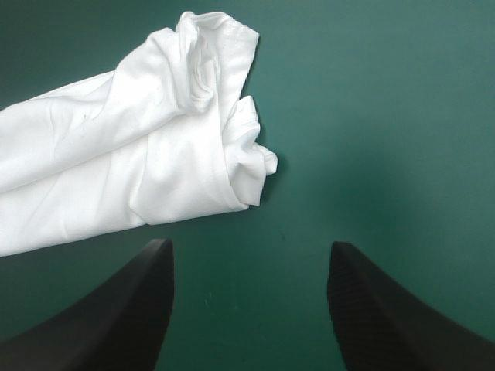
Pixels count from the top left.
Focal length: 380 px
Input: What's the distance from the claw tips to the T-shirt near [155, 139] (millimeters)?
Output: 178 millimeters
